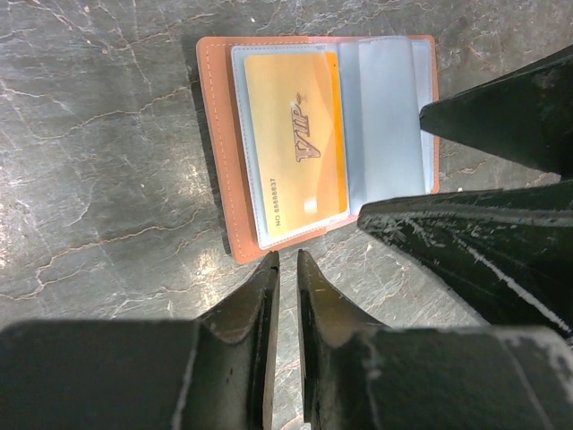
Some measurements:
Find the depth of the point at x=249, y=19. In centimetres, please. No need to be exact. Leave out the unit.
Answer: 16
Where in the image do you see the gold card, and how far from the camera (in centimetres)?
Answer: x=300, y=148, 18 cm
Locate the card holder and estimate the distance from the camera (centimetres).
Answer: x=219, y=134, 16 cm
